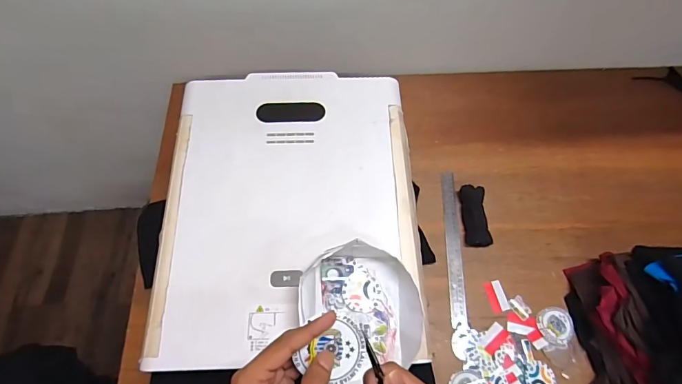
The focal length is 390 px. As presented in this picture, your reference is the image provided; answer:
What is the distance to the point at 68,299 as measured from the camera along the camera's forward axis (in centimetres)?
151.5

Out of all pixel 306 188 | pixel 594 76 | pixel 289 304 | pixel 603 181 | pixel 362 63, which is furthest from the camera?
pixel 362 63

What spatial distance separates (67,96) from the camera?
1.569 m

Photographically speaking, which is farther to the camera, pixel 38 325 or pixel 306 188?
pixel 38 325

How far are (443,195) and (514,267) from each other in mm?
195

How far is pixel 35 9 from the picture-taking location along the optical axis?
4.715ft

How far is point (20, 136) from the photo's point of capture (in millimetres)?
1517

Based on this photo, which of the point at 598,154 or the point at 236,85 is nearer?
the point at 236,85

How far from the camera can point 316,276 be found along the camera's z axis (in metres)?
0.564

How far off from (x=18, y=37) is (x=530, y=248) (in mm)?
1822

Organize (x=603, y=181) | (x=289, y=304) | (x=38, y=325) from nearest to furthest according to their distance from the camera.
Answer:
1. (x=289, y=304)
2. (x=603, y=181)
3. (x=38, y=325)

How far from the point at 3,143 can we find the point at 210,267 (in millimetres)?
1494

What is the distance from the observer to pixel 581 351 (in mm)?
696

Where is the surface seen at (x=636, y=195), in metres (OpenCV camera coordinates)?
(0.616, 0.008, 0.835)

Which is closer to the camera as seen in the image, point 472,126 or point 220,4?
point 472,126

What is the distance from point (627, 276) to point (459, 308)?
27.2cm

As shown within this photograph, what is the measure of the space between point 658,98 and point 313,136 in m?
0.859

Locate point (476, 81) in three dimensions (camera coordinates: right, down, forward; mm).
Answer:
(336, -276, 989)

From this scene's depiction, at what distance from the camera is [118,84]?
1716 mm

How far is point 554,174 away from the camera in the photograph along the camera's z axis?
2.831 ft

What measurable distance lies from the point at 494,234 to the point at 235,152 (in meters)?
0.522

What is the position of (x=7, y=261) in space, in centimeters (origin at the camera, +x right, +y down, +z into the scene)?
(-136.4, 28.5, 156.4)

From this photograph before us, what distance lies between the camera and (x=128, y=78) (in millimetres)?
1738
